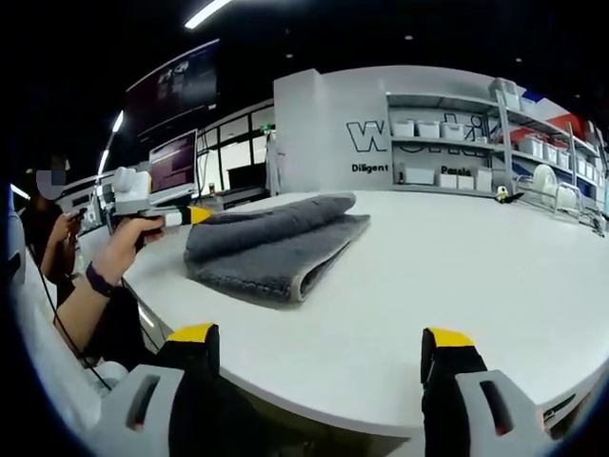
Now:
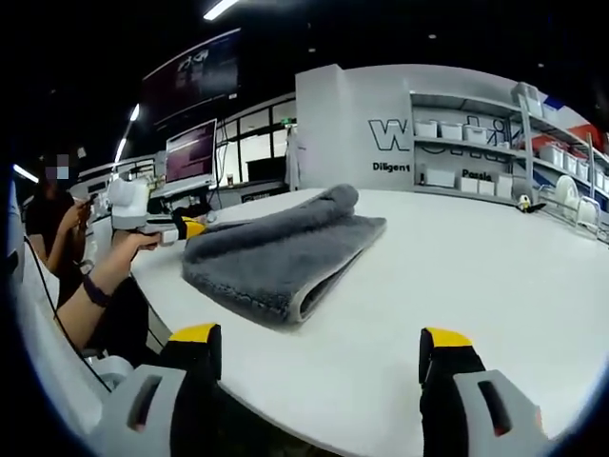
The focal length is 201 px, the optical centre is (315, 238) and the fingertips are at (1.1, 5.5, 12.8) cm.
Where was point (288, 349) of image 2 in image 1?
[289, 330]
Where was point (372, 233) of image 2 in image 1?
[357, 228]
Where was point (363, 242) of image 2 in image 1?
[350, 235]
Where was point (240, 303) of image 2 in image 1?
[245, 289]
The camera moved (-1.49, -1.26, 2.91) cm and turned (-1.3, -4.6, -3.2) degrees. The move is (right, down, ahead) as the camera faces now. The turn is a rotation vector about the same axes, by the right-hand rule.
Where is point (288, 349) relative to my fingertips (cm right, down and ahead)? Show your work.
Match in image 1: (289, 330)
Lens distortion: too large to triangulate
Depth by eye ≈ 14.0 cm
Right of the camera ≈ -2.1 cm
Down from the camera ≈ 8.8 cm
From the fingertips = (right, down, depth) − fingertips = (-2.1, 8.8, 14.0) − (1.1, 5.5, 12.8) = (-3.2, 3.3, 1.2) cm
Would the fingertips close on that exact spot? no
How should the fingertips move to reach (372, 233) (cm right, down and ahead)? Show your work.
Match in image 1: (357, 228)
Lens distortion: too large to triangulate
Depth by eye ≈ 35.4 cm
Right of the camera ≈ 10.3 cm
Down from the camera ≈ -0.8 cm
From the fingertips = (right, down, depth) − fingertips = (10.3, -0.8, 35.4) − (1.1, 5.5, 12.8) = (9.2, -6.3, 22.6) cm
Would the fingertips close on that exact spot? no
